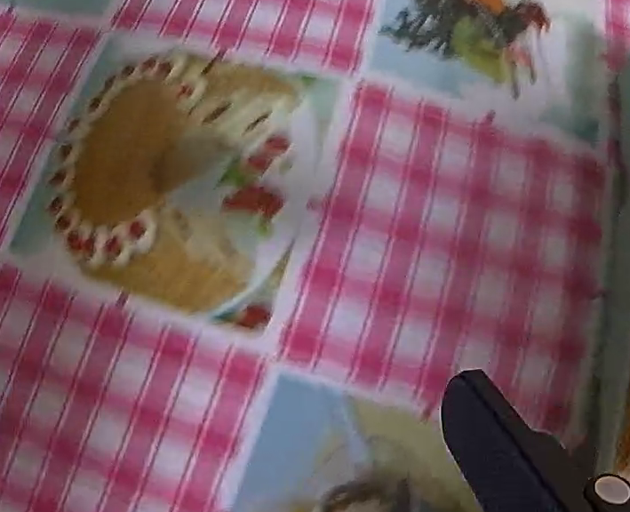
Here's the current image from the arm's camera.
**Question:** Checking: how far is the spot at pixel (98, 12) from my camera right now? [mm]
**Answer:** 233 millimetres

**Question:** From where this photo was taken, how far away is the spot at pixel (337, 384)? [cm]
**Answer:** 19.4 centimetres

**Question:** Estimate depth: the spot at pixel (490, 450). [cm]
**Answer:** 9.3 centimetres

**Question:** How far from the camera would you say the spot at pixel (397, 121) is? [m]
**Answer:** 0.221 metres

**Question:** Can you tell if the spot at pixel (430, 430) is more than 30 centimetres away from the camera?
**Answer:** No

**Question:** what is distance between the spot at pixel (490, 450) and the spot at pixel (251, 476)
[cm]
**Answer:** 11.4 centimetres

